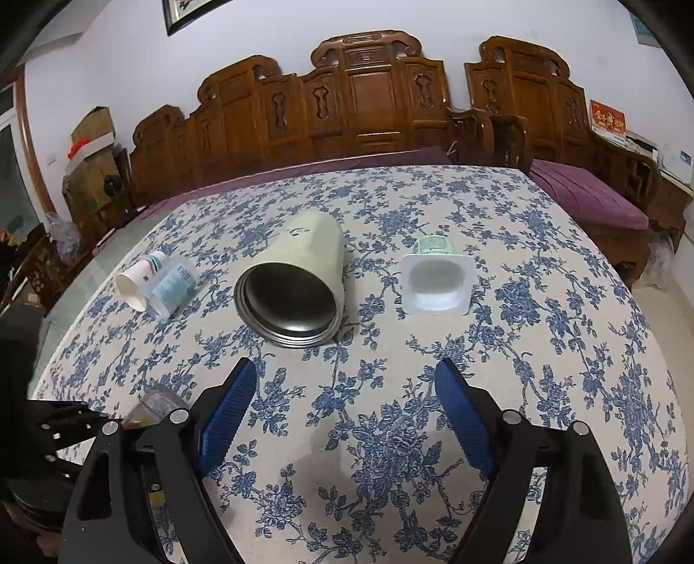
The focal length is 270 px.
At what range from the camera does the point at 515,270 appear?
0.868 feet

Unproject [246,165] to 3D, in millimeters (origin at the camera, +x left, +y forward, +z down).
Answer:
(539, 1258, -689)

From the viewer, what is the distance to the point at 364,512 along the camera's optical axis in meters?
0.128

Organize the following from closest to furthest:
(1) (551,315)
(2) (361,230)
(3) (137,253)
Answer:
(1) (551,315) < (2) (361,230) < (3) (137,253)

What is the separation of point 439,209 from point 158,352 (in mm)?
448

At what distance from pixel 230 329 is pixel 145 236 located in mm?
585

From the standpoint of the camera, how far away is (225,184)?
1.200 meters

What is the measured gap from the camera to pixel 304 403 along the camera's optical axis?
0.197 meters

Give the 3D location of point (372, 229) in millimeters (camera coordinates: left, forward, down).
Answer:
(-38, 374, -90)

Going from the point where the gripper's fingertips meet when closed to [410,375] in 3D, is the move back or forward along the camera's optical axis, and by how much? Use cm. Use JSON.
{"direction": "forward", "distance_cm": 7.1}

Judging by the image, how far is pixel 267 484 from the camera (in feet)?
0.487

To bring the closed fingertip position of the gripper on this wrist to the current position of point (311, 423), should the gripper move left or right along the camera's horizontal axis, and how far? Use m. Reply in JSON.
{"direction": "left", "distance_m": 0.027}

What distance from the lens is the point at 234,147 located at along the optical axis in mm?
1218

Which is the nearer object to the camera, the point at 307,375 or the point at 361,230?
the point at 307,375

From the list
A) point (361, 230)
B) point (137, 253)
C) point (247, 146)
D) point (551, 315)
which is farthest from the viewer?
point (247, 146)

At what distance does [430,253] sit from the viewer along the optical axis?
0.691ft

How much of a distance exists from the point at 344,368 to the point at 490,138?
67.5cm

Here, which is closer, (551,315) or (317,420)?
(317,420)

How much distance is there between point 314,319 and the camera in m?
0.242

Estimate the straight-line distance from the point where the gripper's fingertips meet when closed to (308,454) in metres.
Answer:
0.091

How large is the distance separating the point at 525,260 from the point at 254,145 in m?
1.372

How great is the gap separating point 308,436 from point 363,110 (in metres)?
1.281

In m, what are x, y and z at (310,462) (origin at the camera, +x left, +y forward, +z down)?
(0.025, 0.160, 0.119)

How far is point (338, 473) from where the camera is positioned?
15.1cm

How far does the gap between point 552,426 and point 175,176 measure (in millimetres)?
1941

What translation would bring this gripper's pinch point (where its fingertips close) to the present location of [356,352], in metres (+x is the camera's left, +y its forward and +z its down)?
(-0.008, 0.097, 0.015)

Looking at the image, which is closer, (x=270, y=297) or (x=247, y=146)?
(x=270, y=297)
